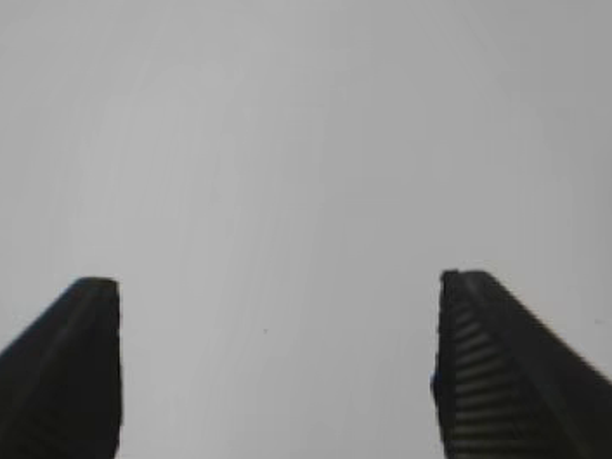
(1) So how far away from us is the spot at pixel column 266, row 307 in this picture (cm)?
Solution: Roughly 37.2 cm
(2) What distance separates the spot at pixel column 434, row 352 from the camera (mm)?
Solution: Roughly 367 mm
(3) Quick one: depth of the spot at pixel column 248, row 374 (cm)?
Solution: Roughly 35.5 cm
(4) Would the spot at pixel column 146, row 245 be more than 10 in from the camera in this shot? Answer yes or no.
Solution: Yes
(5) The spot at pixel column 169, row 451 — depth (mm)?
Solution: Roughly 336 mm
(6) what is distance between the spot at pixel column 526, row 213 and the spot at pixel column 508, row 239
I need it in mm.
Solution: Roughly 19 mm
